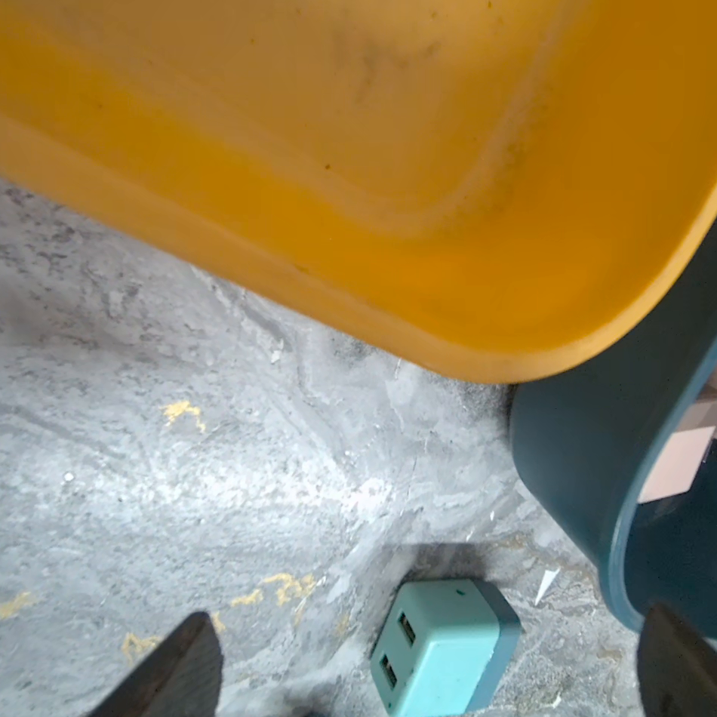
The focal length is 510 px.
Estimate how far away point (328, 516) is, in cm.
16.8
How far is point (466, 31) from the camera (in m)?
0.135
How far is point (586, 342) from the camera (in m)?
0.101
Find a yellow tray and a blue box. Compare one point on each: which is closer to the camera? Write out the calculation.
Yellow tray: at (419, 97), depth ~ 13.5 cm
Blue box: at (449, 635), depth ~ 18.0 cm
Depths: 13.5 < 18.0
Answer: yellow tray
